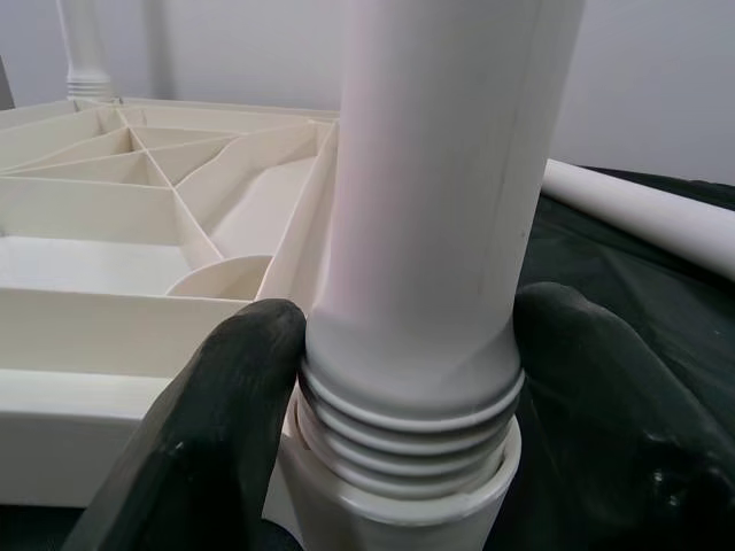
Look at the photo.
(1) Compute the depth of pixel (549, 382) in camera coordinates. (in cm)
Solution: 7.8 cm.
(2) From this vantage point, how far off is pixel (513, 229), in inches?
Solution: 2.9 in.
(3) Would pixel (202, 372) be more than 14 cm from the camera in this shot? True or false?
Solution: False.
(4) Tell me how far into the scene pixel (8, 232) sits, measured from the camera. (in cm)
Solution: 26.1 cm.
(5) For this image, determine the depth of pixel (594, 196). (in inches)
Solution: 13.4 in.
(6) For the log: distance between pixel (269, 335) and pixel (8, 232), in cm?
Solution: 26.1 cm.
